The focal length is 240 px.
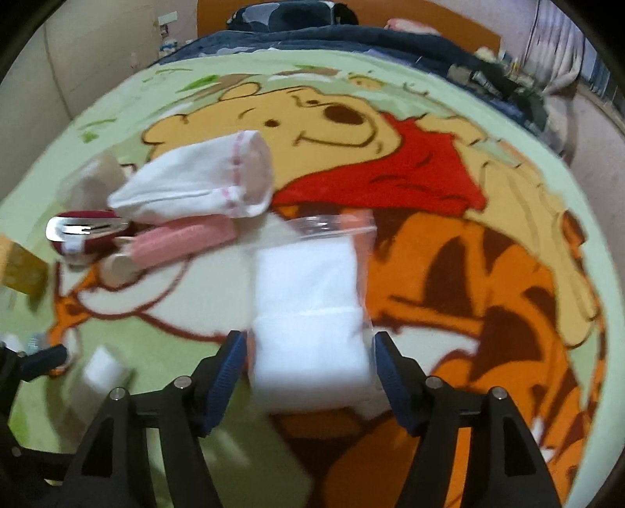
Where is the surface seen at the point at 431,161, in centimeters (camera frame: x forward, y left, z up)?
(22.7, -14.1, 12.3)

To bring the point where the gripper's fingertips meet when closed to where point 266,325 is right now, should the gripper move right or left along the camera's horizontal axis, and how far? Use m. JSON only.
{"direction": "left", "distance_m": 0.022}

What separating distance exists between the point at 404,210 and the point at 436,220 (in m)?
0.031

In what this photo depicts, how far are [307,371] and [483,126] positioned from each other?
1.812ft

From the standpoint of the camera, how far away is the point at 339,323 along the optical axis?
11.6 centimetres

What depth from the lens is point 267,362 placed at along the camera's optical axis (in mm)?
110

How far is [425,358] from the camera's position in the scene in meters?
0.133

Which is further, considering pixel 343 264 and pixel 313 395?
pixel 343 264

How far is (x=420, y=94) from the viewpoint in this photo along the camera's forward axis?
0.346 m

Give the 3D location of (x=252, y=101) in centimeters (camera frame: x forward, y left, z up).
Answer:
(27.8, 7.8, 24.2)

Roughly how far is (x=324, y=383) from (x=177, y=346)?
0.096 meters

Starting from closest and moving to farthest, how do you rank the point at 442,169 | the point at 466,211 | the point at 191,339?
the point at 191,339, the point at 466,211, the point at 442,169

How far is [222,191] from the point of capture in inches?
5.51

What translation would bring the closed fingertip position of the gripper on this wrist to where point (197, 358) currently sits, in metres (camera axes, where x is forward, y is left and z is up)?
(0.002, 0.069, -0.018)

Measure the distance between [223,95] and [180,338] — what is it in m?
0.371

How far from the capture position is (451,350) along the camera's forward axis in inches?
5.30

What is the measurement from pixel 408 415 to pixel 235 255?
0.141 meters

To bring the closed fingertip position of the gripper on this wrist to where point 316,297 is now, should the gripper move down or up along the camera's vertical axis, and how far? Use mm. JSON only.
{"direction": "up", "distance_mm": 22}

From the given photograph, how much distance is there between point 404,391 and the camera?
0.072 metres

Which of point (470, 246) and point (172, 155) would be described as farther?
point (470, 246)

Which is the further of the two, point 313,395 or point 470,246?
point 470,246

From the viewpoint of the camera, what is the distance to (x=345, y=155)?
8.44 inches

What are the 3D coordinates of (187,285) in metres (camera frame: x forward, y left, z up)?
(0.152, 0.083, -0.010)

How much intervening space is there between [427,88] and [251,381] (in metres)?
0.618

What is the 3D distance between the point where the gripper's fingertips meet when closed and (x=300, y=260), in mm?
43

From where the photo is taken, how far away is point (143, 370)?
4.85 inches

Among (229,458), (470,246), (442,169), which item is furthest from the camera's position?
(442,169)
